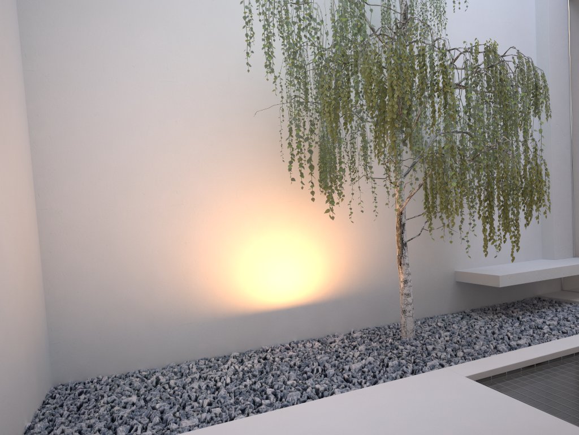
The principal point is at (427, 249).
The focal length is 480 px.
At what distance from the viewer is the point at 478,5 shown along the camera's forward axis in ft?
15.5

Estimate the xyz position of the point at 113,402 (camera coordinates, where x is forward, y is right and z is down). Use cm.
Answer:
(274, -177, 88)

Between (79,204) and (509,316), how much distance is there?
3.46 metres

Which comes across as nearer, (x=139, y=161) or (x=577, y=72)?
(x=139, y=161)

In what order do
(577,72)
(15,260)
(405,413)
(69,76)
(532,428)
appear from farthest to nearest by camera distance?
(577,72) → (69,76) → (15,260) → (405,413) → (532,428)

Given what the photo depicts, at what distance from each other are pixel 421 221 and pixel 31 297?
2883mm

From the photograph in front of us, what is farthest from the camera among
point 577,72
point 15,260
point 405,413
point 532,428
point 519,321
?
point 577,72

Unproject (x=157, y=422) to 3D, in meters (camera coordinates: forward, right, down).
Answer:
(2.39, -1.32, 0.87)

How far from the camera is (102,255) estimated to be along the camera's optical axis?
10.6 ft

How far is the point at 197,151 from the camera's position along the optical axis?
11.5ft

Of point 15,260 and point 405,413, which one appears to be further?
point 15,260

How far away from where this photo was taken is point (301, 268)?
3.93 m

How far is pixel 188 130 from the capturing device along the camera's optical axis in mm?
3473

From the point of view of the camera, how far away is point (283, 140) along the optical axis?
12.5 feet

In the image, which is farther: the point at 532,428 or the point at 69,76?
the point at 69,76

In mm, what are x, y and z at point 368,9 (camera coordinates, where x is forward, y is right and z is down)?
(4145, -519, -2092)

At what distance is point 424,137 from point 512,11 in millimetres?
1748

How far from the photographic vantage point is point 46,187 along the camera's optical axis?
10.1 ft

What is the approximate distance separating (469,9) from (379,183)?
199 centimetres

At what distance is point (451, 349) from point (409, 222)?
1.44 metres

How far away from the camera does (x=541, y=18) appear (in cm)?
504

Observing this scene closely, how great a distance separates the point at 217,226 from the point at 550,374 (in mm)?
2619

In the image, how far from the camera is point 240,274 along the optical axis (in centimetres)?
369
